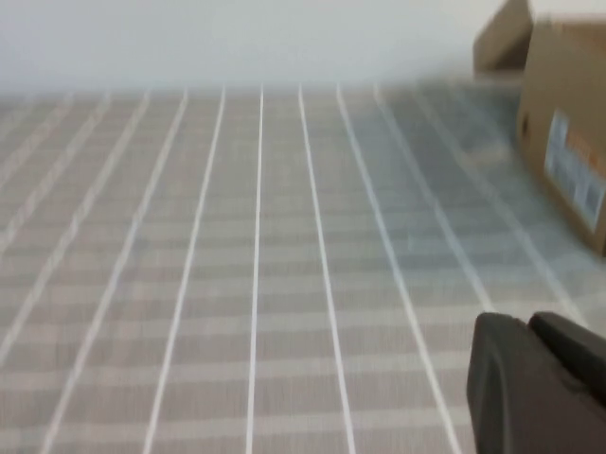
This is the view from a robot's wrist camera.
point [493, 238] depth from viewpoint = 422 mm
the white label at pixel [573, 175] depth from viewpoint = 436 mm
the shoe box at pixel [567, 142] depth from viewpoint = 440 mm
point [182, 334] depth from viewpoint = 343 mm
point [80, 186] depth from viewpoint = 517 mm
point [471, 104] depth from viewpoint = 668 mm
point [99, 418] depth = 290 mm
